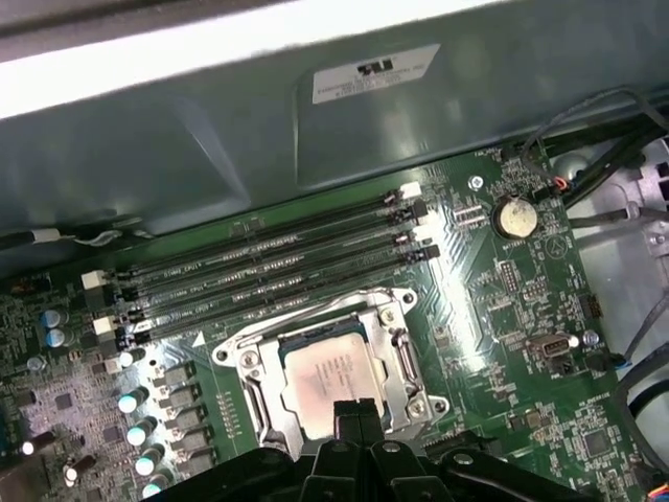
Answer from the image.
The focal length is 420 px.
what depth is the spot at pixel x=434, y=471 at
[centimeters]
10.5 centimeters, roughly.
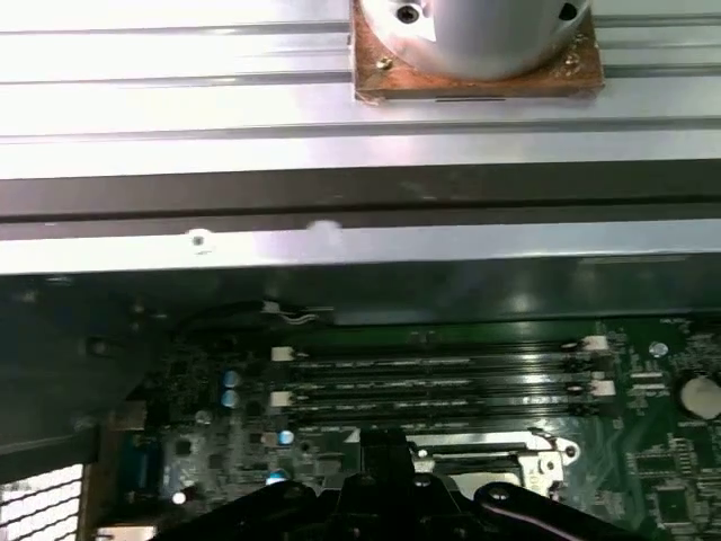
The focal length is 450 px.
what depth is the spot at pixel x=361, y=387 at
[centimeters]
21.9 centimeters, roughly.
